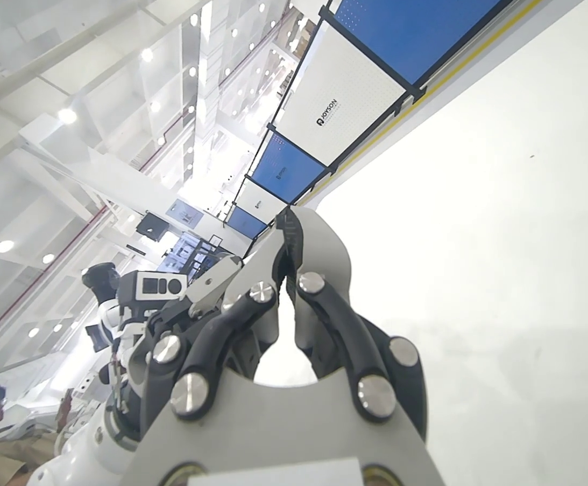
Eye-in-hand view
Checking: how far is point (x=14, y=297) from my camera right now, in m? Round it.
Roughly 6.2 m
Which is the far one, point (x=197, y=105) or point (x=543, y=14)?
Point (x=197, y=105)
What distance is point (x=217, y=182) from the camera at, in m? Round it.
Roughly 7.2 m
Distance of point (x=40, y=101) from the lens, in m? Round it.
Roughly 4.0 m
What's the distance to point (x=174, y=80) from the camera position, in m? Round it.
Roughly 6.5 m
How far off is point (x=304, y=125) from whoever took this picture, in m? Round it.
Roughly 2.7 m
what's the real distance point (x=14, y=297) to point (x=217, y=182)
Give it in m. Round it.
Roughly 6.0 m
